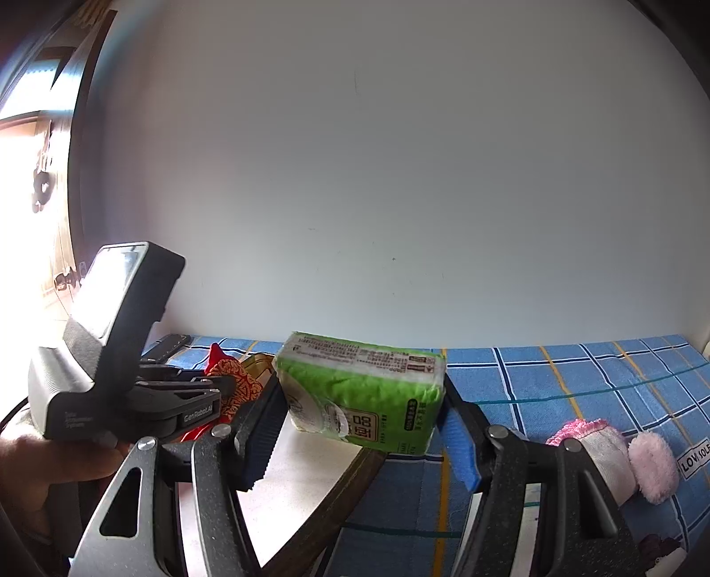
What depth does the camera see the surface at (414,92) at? Roughly 27.4 centimetres from the viewpoint.
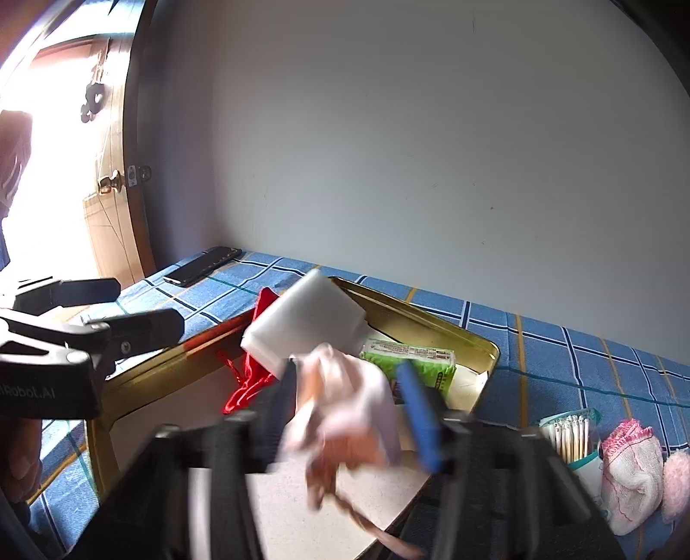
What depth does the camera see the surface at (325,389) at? Roughly 11.3 centimetres from the viewpoint.
